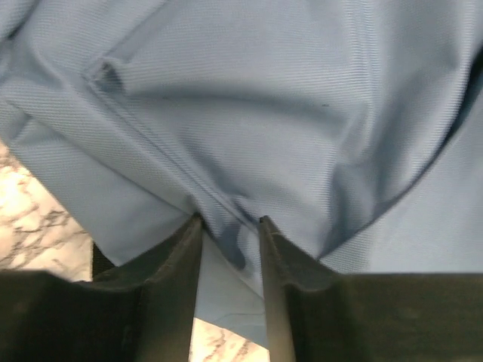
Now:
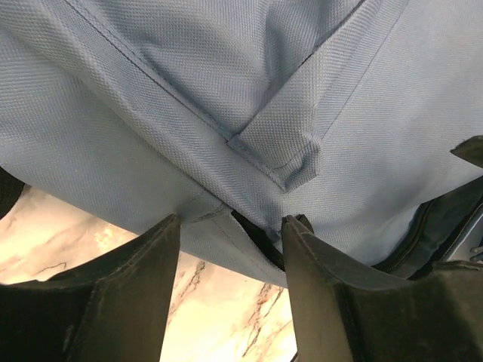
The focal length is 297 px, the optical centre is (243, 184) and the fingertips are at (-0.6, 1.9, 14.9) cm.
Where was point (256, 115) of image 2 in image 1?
[322, 258]
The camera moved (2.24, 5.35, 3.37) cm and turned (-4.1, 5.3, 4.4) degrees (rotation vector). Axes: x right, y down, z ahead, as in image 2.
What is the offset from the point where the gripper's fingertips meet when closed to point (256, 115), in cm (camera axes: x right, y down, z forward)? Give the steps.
In image 1: (322, 258)
Lens distortion: small
With the camera's turn undone = (322, 258) rotated by (4.1, -5.3, -4.4) degrees = (297, 230)
Shift in y = 230 - 115 = 115 px
Pixels from centre = 230 - 184 = 46 px
Depth = (focal length * move down - pixels from centre * move ahead) / shift = (297 * 5.35 - 46 * 3.37) / 115 = (1588.95 - 155.02) / 115 = 1433.93 / 115 = 12.5 cm
Right of the camera = (x - centre x) * depth / focal length = (256 - 243) * 12.5 / 297 = 0.5 cm
Down from the camera = (y - centre y) * depth / focal length = (115 - 184) * 12.5 / 297 = -2.9 cm
Offset = (right, down, depth) - fingertips = (0.5, -2.9, 12.5) - (-0.6, 1.9, 14.9) = (1.1, -4.8, -2.4) cm
Would closing now pinch that exact spot? no
